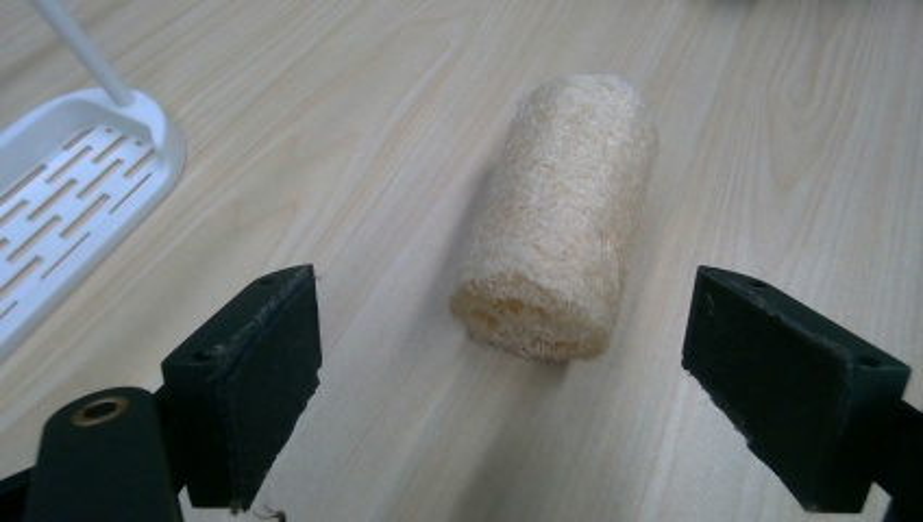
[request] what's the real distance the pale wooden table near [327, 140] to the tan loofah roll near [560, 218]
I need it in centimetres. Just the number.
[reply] 12.2
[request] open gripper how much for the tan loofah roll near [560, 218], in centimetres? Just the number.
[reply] 4.2
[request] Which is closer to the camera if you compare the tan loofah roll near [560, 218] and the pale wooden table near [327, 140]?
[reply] tan loofah roll
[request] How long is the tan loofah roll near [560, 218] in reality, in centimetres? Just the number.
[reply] 9.0
